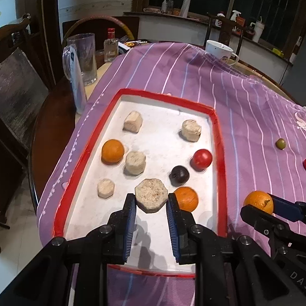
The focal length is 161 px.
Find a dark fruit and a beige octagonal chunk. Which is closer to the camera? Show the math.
Dark fruit: at (178, 175), depth ≈ 21.6 cm
Beige octagonal chunk: at (151, 196), depth ≈ 10.9 cm
Compare the depths: 10.9 < 21.6
Answer: beige octagonal chunk
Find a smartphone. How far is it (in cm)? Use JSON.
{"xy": [77, 85], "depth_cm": 27.2}
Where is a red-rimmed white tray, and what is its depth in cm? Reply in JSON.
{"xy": [220, 163], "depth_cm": 23.7}
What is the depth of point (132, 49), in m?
0.366
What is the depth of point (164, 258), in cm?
16.9
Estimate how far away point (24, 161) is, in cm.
44.7
